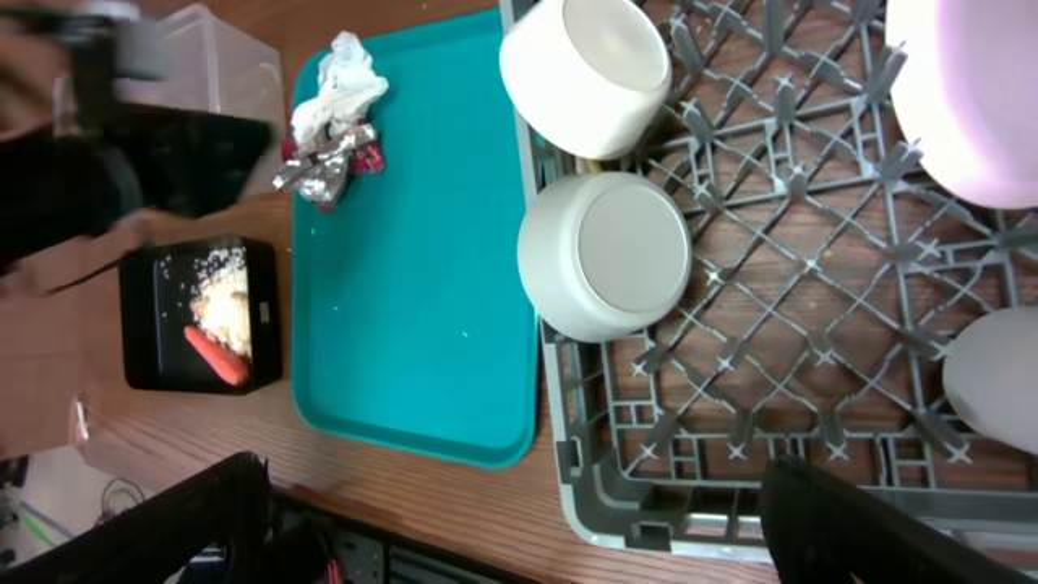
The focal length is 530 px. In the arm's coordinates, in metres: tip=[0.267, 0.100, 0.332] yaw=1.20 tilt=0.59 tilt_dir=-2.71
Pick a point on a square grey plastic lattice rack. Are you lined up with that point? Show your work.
Square grey plastic lattice rack: pixel (852, 265)
Spot straight below the gripper: (709, 324)
Gap right in the image ≈ 0.090 m
Gap up in the image ≈ 0.044 m
Image right, in the arm's axes = (cos(yaw), sin(yaw)) = (cos(1.20), sin(1.20)) = (0.362, 0.932)
Image up, in the arm's axes = (-sin(yaw), cos(yaw)) = (-0.932, 0.362)
Move = gap right × image right + gap up × image up = 0.090 × (0.362, 0.932) + 0.044 × (-0.932, 0.362) = (-0.008, 0.100) m
Goal = tip + move = (0.267, 0.100) + (-0.008, 0.100) = (0.259, 0.200) m
Length of the move = √((-0.008)² + 0.100²) = 0.100 m
Lined up (within 0.02 m)? 0.100 ≥ 0.02, so no
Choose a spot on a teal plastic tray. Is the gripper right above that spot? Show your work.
Teal plastic tray: pixel (412, 313)
Spot straight below the gripper: (709, 324)
Gap right in the image ≈ -0.282 m
Gap up in the image ≈ -0.003 m
Image right, in the arm's axes = (cos(yaw), sin(yaw)) = (cos(1.20), sin(1.20)) = (0.362, 0.932)
Image up, in the arm's axes = (-sin(yaw), cos(yaw)) = (-0.932, 0.362)
Move = gap right × image right + gap up × image up = -0.282 × (0.362, 0.932) + (-0.003) × (-0.932, 0.362) = (-0.099, -0.264) m
Goal = tip + move = (0.267, 0.100) + (-0.099, -0.264) = (0.168, -0.164) m
Length of the move = √((-0.099)² + (-0.264)²) = 0.282 m
Lined up (within 0.02 m)? 0.282 ≥ 0.02, so no
